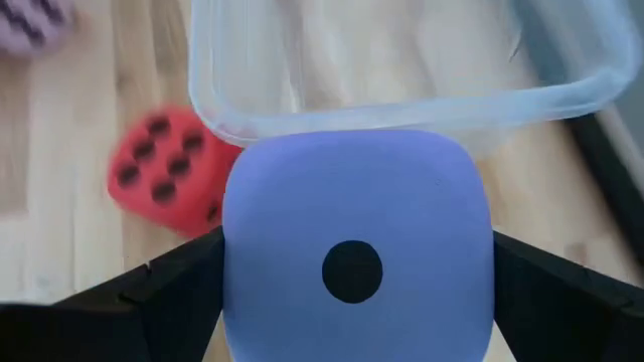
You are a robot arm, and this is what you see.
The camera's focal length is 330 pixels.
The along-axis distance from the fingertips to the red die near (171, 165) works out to 4 inches.
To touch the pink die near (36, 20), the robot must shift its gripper 12 inches left, 4 inches up and 11 inches forward.
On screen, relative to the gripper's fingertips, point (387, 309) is lower.
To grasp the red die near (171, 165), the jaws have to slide left.
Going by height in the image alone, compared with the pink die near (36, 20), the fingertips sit lower.
